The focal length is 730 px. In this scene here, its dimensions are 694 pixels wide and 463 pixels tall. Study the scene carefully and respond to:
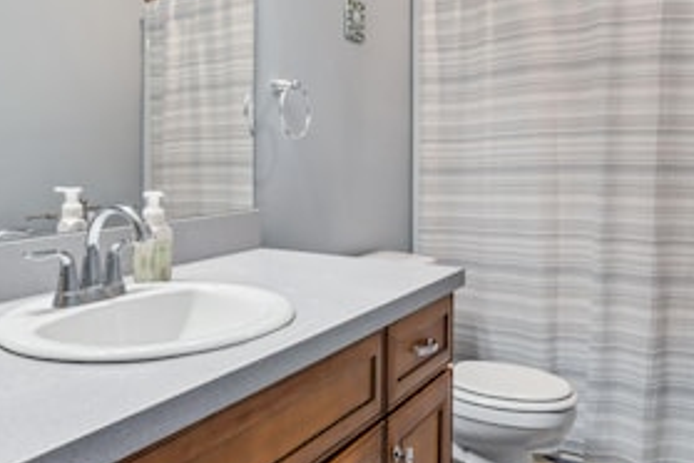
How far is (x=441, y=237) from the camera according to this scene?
2.85 metres

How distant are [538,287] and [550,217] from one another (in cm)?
25

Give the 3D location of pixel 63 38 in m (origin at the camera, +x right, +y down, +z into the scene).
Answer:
(-0.56, -0.38, 1.36)

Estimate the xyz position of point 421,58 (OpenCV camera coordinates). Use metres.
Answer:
(0.28, -0.68, 2.86)

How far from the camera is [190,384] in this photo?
0.83 metres

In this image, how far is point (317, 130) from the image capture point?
7.41 feet

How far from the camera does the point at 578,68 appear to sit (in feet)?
8.35

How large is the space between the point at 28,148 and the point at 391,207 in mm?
1652

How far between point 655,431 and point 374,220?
111cm

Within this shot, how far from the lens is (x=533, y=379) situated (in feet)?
7.63

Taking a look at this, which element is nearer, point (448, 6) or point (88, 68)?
point (88, 68)

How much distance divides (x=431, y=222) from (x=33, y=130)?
5.89ft

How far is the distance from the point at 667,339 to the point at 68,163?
199 cm

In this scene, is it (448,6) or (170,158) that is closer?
(170,158)

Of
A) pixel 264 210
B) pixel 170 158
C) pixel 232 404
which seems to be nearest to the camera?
pixel 232 404

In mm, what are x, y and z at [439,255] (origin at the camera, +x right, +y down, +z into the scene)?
(334, 78, 2859)

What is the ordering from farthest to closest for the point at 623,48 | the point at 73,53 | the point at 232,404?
the point at 623,48, the point at 73,53, the point at 232,404

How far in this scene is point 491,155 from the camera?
8.94 feet

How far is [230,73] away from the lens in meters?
1.85

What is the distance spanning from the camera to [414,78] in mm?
2893

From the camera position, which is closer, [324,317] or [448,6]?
[324,317]

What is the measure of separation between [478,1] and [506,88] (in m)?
0.34

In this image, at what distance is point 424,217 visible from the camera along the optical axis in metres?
2.88
